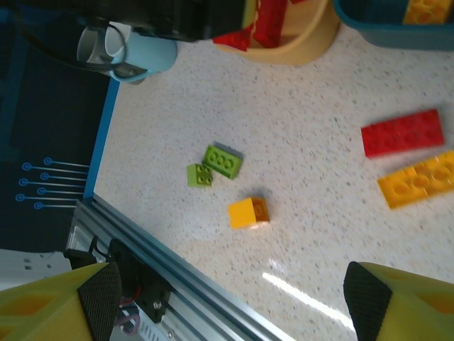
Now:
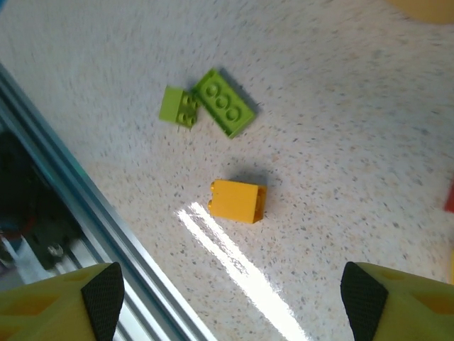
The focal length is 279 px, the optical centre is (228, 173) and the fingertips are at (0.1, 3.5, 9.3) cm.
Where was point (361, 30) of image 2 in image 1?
[277, 84]
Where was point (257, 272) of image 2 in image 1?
[281, 260]
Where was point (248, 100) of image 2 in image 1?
[235, 153]
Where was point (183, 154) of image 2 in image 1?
[212, 203]
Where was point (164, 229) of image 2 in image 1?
[217, 257]
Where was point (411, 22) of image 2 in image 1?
[300, 67]
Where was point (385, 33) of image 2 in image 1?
[290, 79]
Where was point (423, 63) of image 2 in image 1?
[316, 84]
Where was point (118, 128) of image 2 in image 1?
[172, 206]
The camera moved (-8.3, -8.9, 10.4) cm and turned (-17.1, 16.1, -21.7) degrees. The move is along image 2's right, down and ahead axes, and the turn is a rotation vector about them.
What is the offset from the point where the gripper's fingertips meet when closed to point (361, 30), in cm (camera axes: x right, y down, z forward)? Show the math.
In image 1: (277, 84)
Lens distortion: small
With the camera's turn undone = (277, 84) rotated by (17.1, -16.1, 21.7) degrees = (251, -1)
Disparity in x = 251 - 361 = -110 px
Pixels from centre = 251 - 228 = 23 px
Depth = (focal length * move right - pixels from centre * move ahead) / disparity = (279 * (-8.3) - 23 * 10.4) / (-110) = (-2315.7 - 239.2) / (-110) = -2554.9 / (-110) = 23.2 cm
Right of the camera ~ 11.3 cm
Down from the camera ~ -12.0 cm
Offset = (right, down, depth) - fingertips = (11.3, -12.0, 23.2) - (0.1, 3.5, 9.3) = (11.2, -15.5, 13.9) cm
Is that point where the fingertips would close? no
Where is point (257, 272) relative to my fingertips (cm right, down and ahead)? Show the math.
In image 1: (281, 260)
Lens distortion: small
With the camera's turn undone = (281, 260) rotated by (17.1, -16.1, 21.7) degrees = (184, 174)
Disparity in y = 174 - 272 = -98 px
Pixels from centre = 174 - 173 = 1 px
Depth = (focal length * move down - pixels from centre * move ahead) / disparity = (279 * (-8.9) - 1 * 10.4) / (-98) = (-2483.1 - 10.4) / (-98) = -2493.5 / (-98) = 25.4 cm
Right of the camera = (x - centre x) * depth / focal length = (257 - 228) * 25.4 / 279 = 2.6 cm
Down from the camera = (y - centre y) * depth / focal length = (272 - 173) * 25.4 / 279 = 9.0 cm
Offset = (right, down, depth) - fingertips = (2.6, 9.0, 25.4) - (0.1, 3.5, 9.3) = (2.5, 5.5, 16.1) cm
Is that point where the fingertips would close? no
